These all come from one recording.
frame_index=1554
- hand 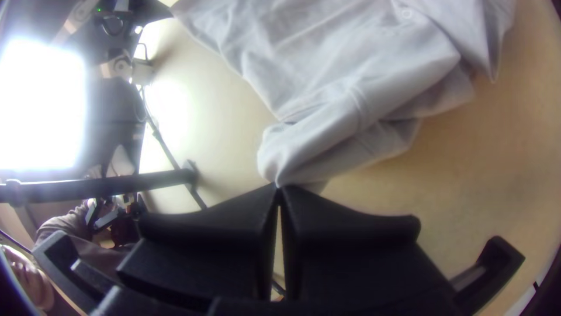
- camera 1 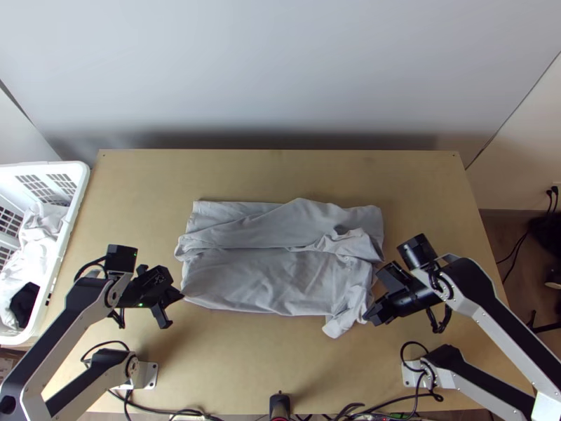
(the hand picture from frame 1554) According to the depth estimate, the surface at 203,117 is 30.7 centimetres from the camera.
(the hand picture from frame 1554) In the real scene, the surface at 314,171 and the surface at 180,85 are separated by 34.0 centimetres, point to point.
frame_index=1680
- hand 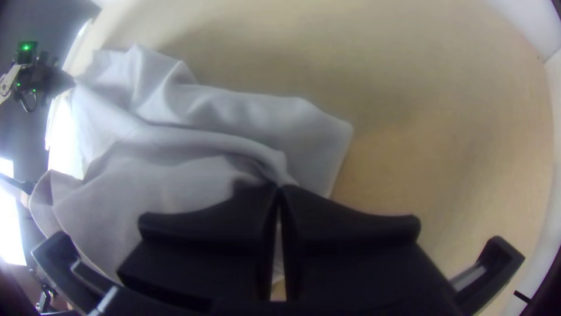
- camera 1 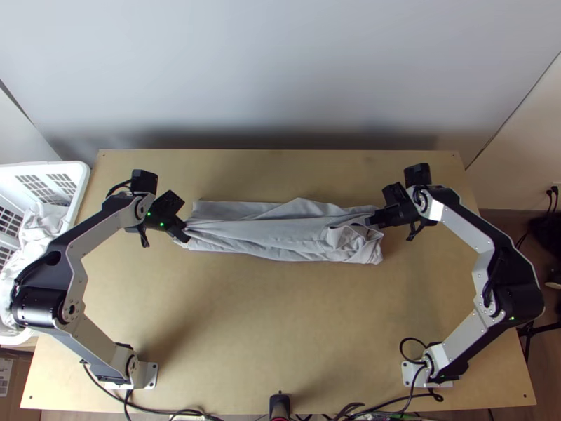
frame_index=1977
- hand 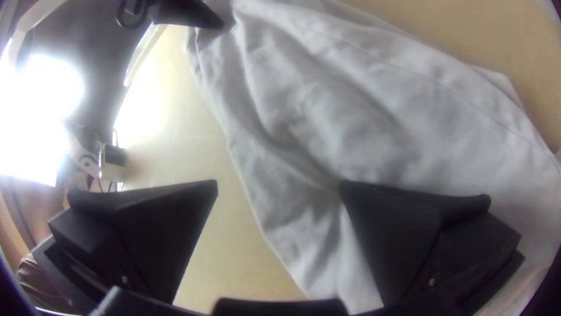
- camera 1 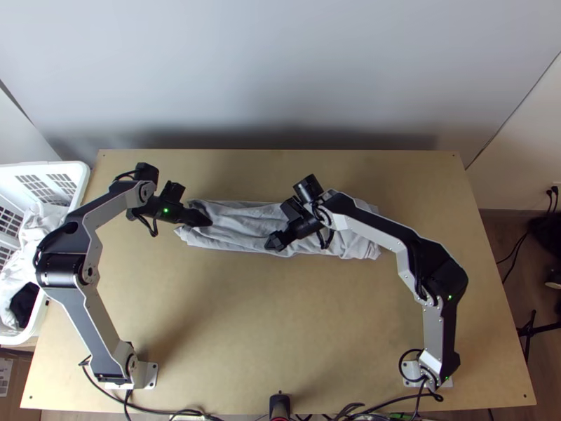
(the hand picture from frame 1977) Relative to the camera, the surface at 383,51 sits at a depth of 12.1 centimetres.
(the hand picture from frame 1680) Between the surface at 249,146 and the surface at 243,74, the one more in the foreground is the surface at 249,146.
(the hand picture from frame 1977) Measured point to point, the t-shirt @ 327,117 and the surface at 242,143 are 6.1 centimetres apart.
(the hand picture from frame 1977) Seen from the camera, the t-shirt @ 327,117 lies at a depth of 11.5 centimetres.
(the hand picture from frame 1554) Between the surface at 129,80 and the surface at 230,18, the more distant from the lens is the surface at 129,80.
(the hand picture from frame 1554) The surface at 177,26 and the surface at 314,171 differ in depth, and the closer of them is the surface at 314,171.
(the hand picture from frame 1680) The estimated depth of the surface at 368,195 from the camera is 12.2 centimetres.
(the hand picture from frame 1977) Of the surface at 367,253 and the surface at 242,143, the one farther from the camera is the surface at 242,143.
